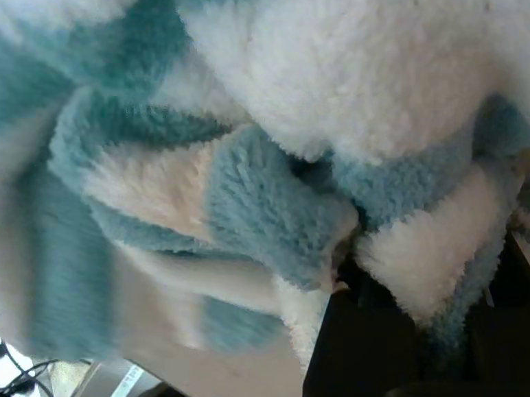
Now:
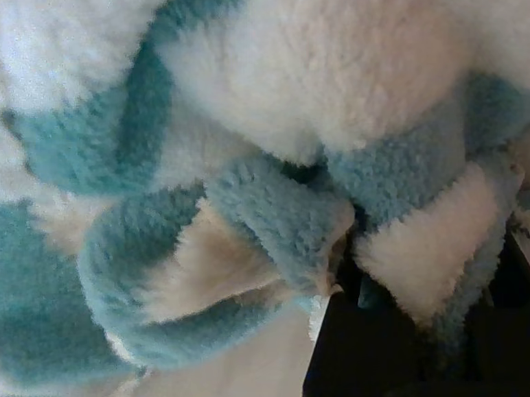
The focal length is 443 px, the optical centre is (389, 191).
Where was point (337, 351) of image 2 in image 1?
on the gripper
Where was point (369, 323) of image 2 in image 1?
on the gripper
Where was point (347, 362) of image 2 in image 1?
on the gripper
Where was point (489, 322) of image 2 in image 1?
on the gripper
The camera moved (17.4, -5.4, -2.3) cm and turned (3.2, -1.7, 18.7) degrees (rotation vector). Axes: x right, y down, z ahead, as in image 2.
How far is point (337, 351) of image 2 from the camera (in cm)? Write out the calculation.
Same point in image 1: it moves with the camera, so can't triangulate
Depth by eye ~ 7.7 cm
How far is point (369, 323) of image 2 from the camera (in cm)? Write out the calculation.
Same point in image 1: it moves with the camera, so can't triangulate
Depth by eye ~ 8.2 cm
